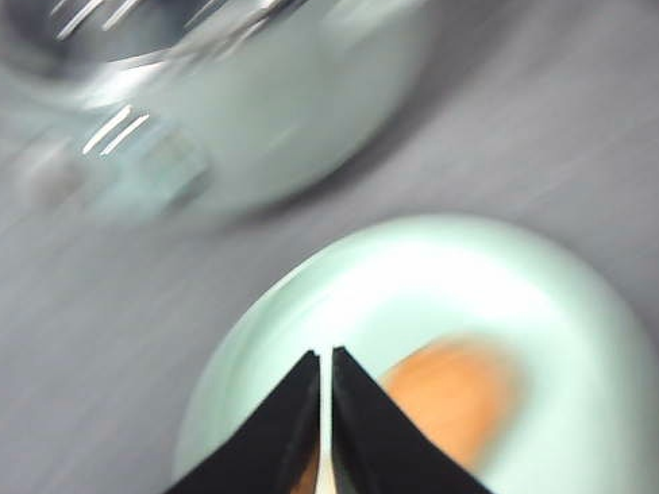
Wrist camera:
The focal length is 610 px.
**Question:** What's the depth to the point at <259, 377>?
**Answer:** 32.4 cm

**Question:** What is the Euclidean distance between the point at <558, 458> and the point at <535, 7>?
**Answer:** 27.6 cm

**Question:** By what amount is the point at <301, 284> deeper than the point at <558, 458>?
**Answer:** 4.3 cm

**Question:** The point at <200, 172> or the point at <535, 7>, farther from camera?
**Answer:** The point at <535, 7>

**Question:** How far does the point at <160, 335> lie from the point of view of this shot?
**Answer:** 35.4 cm

